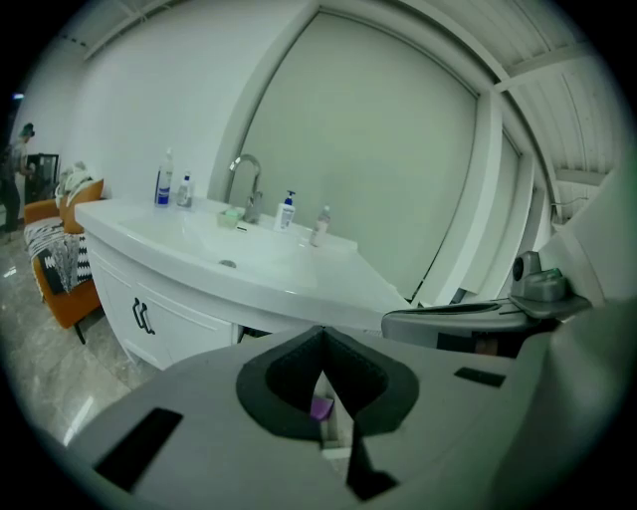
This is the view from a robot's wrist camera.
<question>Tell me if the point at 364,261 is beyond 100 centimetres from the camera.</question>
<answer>No.</answer>
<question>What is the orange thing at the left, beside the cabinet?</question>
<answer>It is an orange chair with a black-and-white patterned cloth on it.</answer>
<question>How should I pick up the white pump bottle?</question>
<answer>Grip it gently around the body, keep it upright, and avoid pressing the pump.</answer>
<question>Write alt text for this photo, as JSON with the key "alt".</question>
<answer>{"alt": "Fisheye view past a gripper of a white sink counter with bottles, with an orange chair and a person in the background"}</answer>
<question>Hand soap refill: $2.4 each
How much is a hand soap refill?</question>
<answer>A hand soap refill costs $2.4.</answer>
